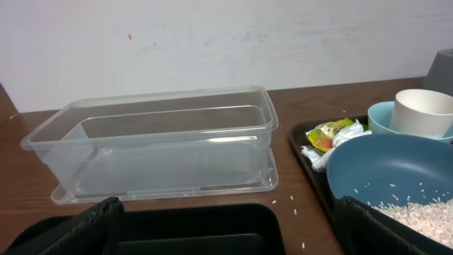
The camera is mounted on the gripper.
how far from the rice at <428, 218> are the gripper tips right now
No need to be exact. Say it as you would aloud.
Eleven inches
